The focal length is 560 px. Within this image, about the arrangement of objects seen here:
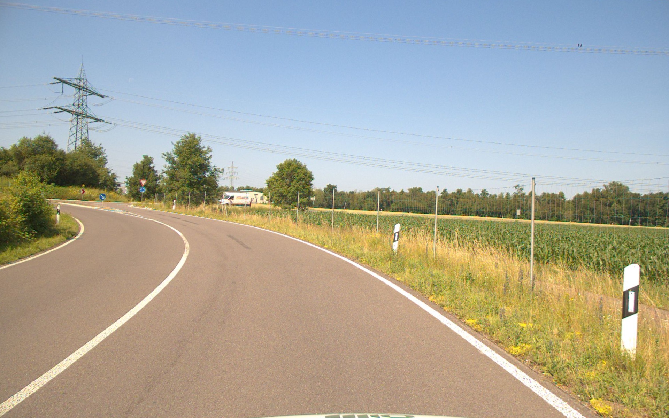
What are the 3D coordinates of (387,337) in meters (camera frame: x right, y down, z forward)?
(0.55, 1.47, 6.59)

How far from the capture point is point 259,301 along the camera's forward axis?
901cm

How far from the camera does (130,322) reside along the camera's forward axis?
7.52 meters

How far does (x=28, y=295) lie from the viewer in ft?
32.6

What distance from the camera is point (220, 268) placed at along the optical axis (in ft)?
44.1

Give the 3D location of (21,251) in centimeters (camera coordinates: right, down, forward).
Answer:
(-934, 129, 1649)

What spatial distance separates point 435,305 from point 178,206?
50644 millimetres

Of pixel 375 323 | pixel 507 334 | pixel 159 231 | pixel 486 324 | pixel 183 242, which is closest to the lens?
pixel 507 334

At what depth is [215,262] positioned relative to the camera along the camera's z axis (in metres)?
14.7

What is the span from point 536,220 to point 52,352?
22.9 ft

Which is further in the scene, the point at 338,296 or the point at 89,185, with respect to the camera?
the point at 89,185

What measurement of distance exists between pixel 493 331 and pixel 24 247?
16.5 meters

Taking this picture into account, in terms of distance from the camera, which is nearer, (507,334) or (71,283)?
(507,334)

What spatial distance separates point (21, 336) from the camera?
6.74 metres

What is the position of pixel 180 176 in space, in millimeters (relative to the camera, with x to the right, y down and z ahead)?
(-19145, -3396, 67590)

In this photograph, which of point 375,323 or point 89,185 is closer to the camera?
point 375,323

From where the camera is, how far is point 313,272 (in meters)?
12.6

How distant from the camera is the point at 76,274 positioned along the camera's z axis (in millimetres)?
12619

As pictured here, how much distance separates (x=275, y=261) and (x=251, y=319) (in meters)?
7.33

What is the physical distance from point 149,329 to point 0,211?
14.0 metres

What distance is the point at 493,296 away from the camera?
8371mm

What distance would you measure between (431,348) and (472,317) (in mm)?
1542

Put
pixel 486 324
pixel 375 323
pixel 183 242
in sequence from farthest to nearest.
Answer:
pixel 183 242 → pixel 375 323 → pixel 486 324
